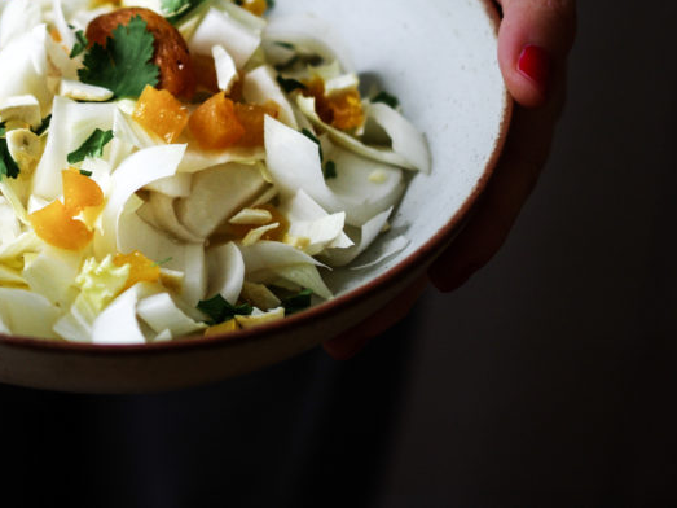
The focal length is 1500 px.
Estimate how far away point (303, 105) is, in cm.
47.8
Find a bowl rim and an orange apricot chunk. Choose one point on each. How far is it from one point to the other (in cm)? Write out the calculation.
Bowl rim: at (187, 344), depth ~ 37.8 cm
Orange apricot chunk: at (162, 46), depth ~ 47.1 cm
Difference across the image ~ 7.8 cm
Depth difference = 47.1 - 37.8 = 9.3 cm
Total distance = sqrt(difference across the image**2 + depth difference**2) = sqrt(7.8**2 + 9.3**2) = 12.1 cm
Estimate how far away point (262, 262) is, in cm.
44.2
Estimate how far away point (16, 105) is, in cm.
46.2
